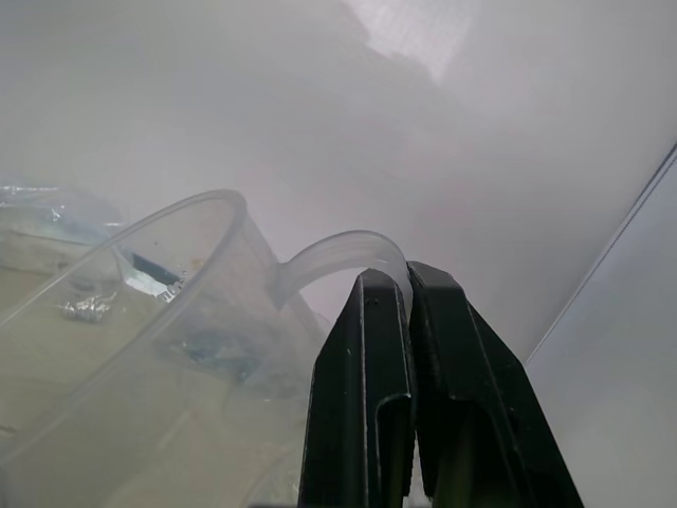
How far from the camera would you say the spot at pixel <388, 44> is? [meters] 0.468 m
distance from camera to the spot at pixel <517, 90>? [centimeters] 47.5 cm
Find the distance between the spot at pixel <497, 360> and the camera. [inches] 2.6 in
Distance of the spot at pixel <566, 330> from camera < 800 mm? Yes
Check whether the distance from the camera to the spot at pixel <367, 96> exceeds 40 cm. Yes
